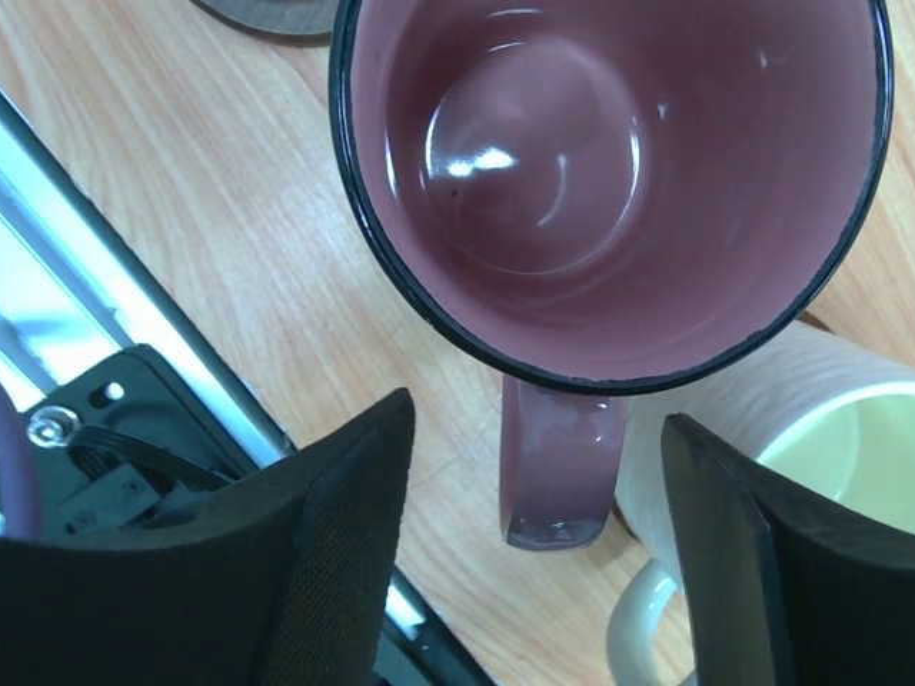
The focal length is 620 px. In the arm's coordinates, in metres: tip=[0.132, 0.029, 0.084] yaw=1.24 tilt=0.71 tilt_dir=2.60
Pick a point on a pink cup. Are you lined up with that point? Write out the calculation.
Pink cup: pixel (614, 153)
Going straight down, the gripper lands at: (540, 426)
Error right in the picture ≈ 0.028 m
Error up in the picture ≈ 0.070 m
Picture right, in the arm's axes = (cos(yaw), sin(yaw)) = (cos(1.24), sin(1.24)) = (0.325, 0.946)
Picture up, in the arm's axes = (-sin(yaw), cos(yaw)) = (-0.946, 0.325)
Move = error right * picture right + error up * picture up = 0.028 * (0.325, 0.946) + 0.070 * (-0.946, 0.325) = (-0.057, 0.049) m
Goal = tip + move = (0.132, 0.029) + (-0.057, 0.049) = (0.075, 0.078) m
Distance to move = sqrt((-0.057)^2 + 0.049^2) = 0.075 m
Lined up (within 0.02 m)? 0.075 >= 0.02, so no
